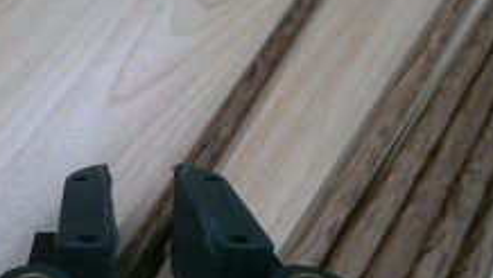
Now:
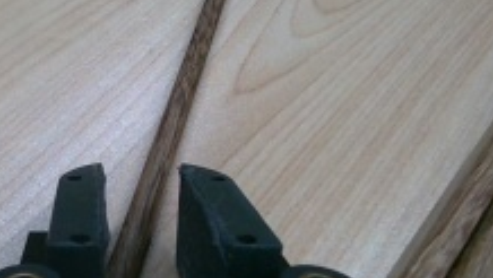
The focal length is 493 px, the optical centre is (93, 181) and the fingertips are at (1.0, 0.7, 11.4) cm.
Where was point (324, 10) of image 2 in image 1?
[207, 4]
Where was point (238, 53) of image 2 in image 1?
[117, 57]
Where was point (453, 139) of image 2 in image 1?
[329, 133]
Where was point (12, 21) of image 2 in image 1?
out of view
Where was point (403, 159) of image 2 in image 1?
[279, 159]
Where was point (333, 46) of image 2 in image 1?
[214, 43]
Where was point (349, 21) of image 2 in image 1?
[231, 15]
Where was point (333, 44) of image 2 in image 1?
[214, 40]
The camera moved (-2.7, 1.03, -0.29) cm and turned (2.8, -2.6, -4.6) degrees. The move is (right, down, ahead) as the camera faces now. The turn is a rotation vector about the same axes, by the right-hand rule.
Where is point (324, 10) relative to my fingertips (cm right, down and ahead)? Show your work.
Same point in image 1: (207, 4)
Lens distortion: small
Corrected for the turn = (207, 4) rotated by (-2.8, 2.6, 4.6) degrees = (242, 39)
Disparity in x = 242 − 324 = -82 px
Pixels from centre = 242 − 93 = 149 px
Depth = (focal length × move right − pixels from centre × move ahead) / disparity = (493 × (-2.7) − 149 × (-0.29)) / (-82) = (-1331.1 − (-43.21)) / (-82) = -1287.89 / (-82) = 15.7 cm
Right of the camera = (x − centre x) × depth / focal length = (324 − 93) × 15.7 / 493 = 7.4 cm
Down from the camera = (y − centre y) × depth / focal length = (10 − 181) × 15.7 / 493 = -5.4 cm
Offset = (right, down, depth) − fingertips = (7.4, -5.4, 15.7) − (1.0, 0.7, 11.4) = (6.4, -6.1, 4.3) cm
Between the fingers? no
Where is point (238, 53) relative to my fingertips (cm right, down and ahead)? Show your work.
Same point in image 1: (117, 57)
Lens distortion: small
Corrected for the turn = (117, 57) rotated by (-2.8, 2.6, 4.6) degrees = (148, 85)
Disparity in x = 148 − 238 = -90 px
Pixels from centre = 148 − 93 = 55 px
Depth = (focal length × move right − pixels from centre × move ahead) / disparity = (493 × (-2.7) − 55 × (-0.29)) / (-90) = (-1331.1 − (-15.95)) / (-90) = -1315.15 / (-90) = 14.6 cm
Right of the camera = (x − centre x) × depth / focal length = (238 − 93) × 14.6 / 493 = 4.3 cm
Down from the camera = (y − centre y) × depth / focal length = (53 − 181) × 14.6 / 493 = -3.8 cm
Offset = (right, down, depth) − fingertips = (4.3, -3.8, 14.6) − (1.0, 0.7, 11.4) = (3.3, -4.5, 3.2) cm
Between the fingers? no
